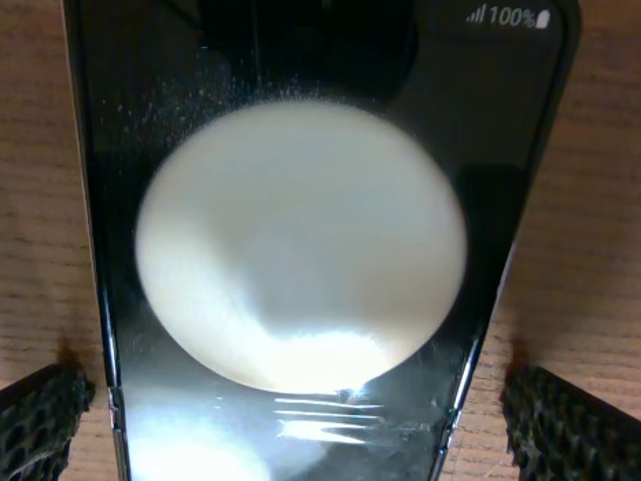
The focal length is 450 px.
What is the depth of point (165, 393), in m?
0.088
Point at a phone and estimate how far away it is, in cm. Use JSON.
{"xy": [446, 57], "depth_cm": 6.3}
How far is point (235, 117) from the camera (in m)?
0.065
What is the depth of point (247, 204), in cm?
6.9
